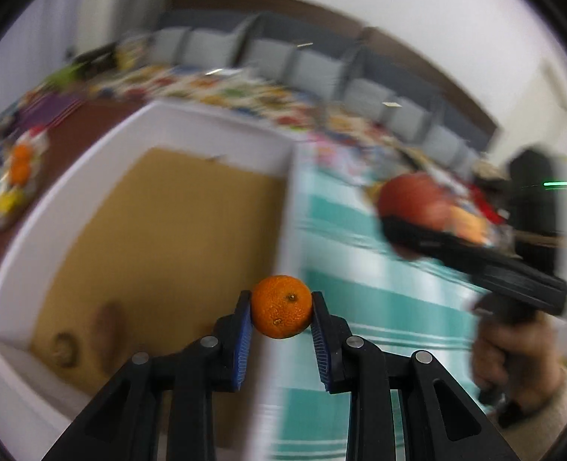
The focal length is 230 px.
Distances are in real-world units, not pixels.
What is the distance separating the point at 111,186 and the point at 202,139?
19.3 cm

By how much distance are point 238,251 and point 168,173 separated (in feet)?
0.662

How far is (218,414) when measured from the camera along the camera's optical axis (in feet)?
0.617

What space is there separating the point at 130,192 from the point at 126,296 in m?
0.183

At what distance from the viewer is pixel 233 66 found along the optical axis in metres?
1.050

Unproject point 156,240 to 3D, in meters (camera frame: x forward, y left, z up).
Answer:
(0.293, 0.180, -0.013)

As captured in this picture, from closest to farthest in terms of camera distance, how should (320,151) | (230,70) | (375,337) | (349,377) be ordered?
(349,377), (375,337), (320,151), (230,70)

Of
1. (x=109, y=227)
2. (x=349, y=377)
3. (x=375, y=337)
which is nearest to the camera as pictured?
(x=349, y=377)

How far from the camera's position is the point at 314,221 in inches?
16.56

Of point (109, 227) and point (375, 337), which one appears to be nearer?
point (109, 227)

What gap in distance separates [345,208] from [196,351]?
44.3cm

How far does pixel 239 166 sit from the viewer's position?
44.2cm

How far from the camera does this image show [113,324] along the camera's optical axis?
0.189 m

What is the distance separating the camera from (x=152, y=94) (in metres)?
0.717

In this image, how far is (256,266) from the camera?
1.057 feet

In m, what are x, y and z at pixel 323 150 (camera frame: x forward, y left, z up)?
(0.502, -0.090, 0.182)

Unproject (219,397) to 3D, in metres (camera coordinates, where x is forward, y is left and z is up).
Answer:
(0.201, 0.071, -0.186)

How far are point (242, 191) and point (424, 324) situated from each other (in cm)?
42.5

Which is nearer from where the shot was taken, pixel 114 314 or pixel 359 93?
pixel 114 314

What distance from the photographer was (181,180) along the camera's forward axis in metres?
0.375

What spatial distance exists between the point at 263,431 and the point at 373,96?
4.638 feet

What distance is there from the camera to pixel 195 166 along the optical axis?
406 millimetres

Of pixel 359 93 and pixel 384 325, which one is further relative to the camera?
pixel 359 93
